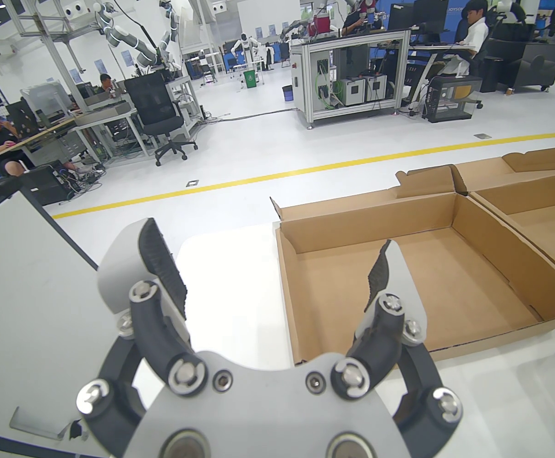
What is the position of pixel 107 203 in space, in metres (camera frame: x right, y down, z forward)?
(-1.893, -0.286, 2.297)

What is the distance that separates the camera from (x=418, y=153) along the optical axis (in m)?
2.073

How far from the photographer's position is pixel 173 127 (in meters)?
2.716

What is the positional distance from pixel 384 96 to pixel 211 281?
3425mm

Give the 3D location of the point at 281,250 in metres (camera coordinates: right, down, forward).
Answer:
(0.005, 0.031, 0.324)

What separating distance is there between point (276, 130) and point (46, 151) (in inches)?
123.64

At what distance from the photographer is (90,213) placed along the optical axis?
217.2 cm

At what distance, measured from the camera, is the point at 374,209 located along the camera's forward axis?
383 millimetres

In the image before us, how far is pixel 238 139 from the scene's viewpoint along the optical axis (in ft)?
10.015

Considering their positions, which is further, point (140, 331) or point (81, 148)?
point (81, 148)

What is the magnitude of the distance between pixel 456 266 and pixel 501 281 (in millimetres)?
58

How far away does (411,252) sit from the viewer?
1.214ft

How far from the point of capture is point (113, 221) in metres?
1.980

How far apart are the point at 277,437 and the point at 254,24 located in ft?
23.169

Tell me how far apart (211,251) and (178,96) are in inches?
145.50

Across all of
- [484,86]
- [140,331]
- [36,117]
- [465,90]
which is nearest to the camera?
[140,331]

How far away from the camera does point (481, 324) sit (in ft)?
0.870

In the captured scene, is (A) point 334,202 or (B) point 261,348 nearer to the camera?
(B) point 261,348

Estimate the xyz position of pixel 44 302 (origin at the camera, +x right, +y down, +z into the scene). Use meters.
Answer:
(-0.435, 0.138, 0.363)

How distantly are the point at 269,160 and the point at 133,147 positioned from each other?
264.1 centimetres

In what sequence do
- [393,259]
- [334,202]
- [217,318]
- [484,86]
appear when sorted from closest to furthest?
[393,259] < [217,318] < [334,202] < [484,86]

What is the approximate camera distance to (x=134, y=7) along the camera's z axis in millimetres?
3411
